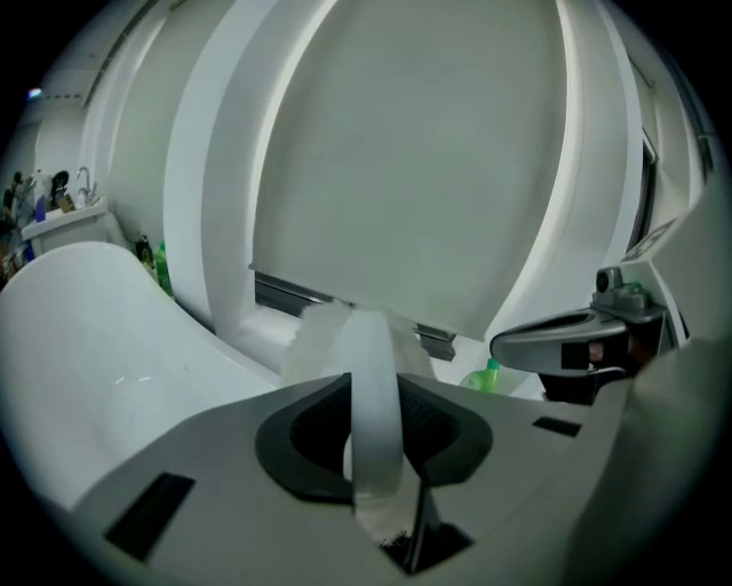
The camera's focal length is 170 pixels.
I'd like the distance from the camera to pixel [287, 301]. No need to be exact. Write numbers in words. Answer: twenty-five inches
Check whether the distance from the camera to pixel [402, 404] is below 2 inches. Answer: nope
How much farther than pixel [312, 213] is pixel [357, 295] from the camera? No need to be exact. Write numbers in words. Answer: three inches
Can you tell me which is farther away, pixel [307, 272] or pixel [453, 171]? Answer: pixel [307, 272]
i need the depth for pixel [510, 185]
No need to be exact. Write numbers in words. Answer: twelve inches
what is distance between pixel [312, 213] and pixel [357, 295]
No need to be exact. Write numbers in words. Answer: nine inches
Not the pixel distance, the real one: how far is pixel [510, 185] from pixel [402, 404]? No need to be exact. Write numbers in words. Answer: nineteen inches
